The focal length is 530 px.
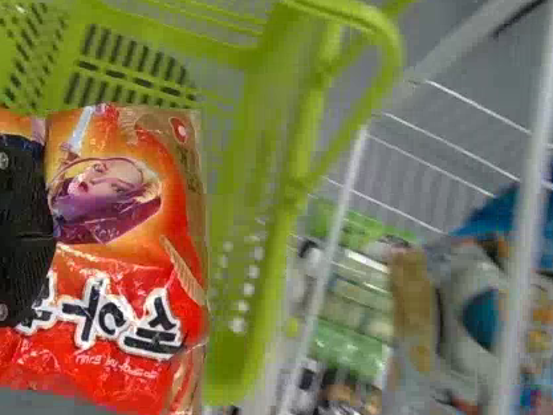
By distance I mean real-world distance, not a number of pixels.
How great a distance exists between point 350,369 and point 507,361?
533 mm

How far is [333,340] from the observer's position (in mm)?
786

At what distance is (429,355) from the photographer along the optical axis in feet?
1.655

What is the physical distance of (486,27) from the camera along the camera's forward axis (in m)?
0.461

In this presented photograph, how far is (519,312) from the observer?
283 millimetres

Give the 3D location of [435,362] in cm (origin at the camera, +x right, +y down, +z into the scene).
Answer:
(14.7, 14.5, 49.4)

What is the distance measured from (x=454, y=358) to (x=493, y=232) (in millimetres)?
122

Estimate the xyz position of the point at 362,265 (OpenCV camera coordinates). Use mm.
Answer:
(129, 90, 808)

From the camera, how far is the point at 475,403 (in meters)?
0.456

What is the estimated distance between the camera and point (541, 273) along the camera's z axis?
45.1 centimetres

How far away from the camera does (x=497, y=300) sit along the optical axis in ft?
1.542

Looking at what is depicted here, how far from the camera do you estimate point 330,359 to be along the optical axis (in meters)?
0.783

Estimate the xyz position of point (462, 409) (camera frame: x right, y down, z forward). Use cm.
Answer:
(16.4, 17.9, 46.9)

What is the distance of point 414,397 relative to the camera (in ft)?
1.719
